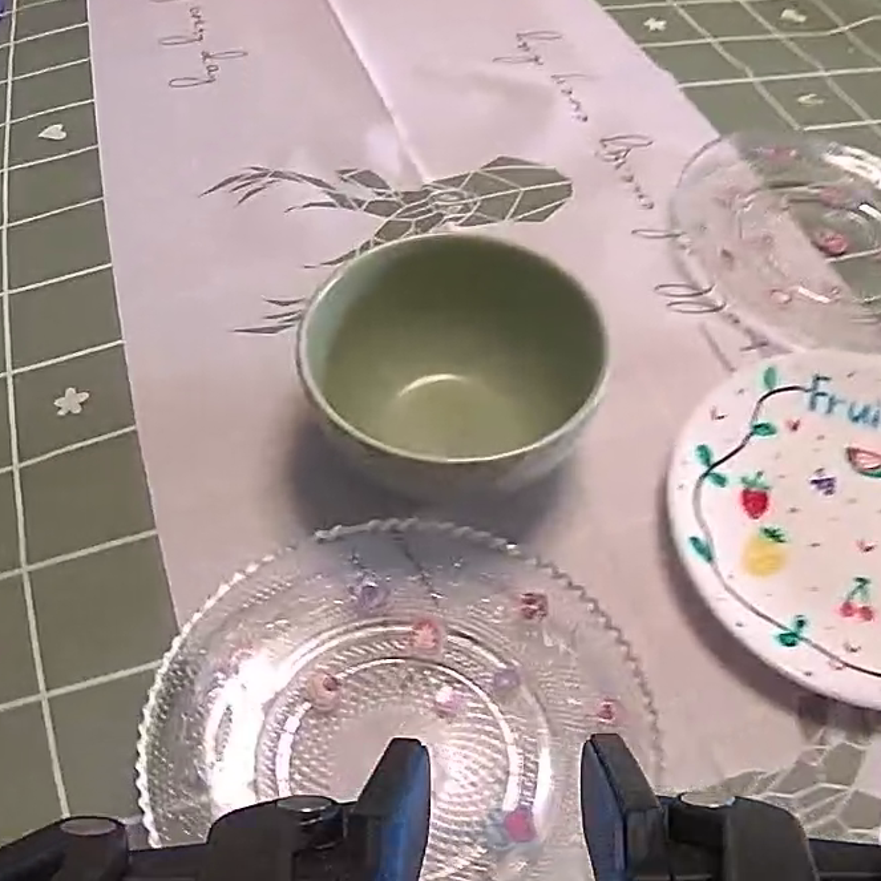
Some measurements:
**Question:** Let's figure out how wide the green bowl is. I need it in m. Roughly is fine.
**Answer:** Looks like 0.10 m.

